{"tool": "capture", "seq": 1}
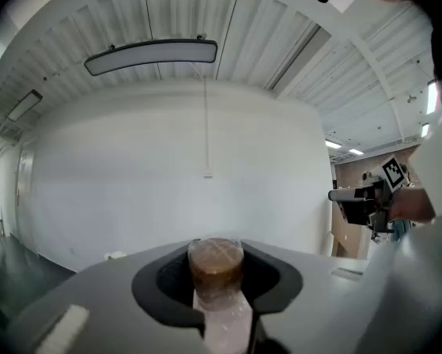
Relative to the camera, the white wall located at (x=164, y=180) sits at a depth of one thousand fifty-eight millimetres.
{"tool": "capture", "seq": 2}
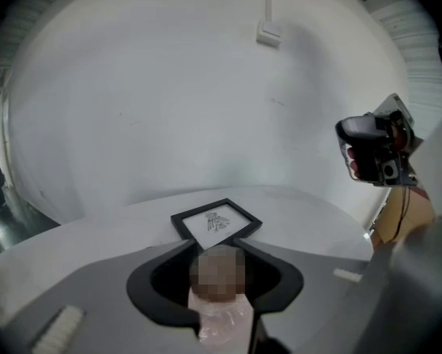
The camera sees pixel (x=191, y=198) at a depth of three hundred seventy-two millimetres.
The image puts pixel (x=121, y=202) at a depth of four hundred ninety-three millimetres.
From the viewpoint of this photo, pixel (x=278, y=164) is four hundred seventy millimetres away.
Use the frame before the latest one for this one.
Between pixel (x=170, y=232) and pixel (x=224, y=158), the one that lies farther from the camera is pixel (x=224, y=158).
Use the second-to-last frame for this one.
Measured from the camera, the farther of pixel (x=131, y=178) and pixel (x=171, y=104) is pixel (x=171, y=104).
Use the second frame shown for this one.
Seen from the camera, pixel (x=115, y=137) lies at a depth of three hundred eighty-five millimetres.
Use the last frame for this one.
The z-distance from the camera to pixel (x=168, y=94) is three hundred fifty-three millimetres.
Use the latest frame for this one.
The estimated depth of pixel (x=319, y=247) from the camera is two hundred twenty-two millimetres.
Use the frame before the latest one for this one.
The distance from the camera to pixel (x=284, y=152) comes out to one thousand four hundred three millimetres.
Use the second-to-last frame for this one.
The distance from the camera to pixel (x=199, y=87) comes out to one thousand two hundred eighty-eight millimetres.
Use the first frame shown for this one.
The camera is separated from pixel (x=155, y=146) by one thousand eighty-four millimetres.
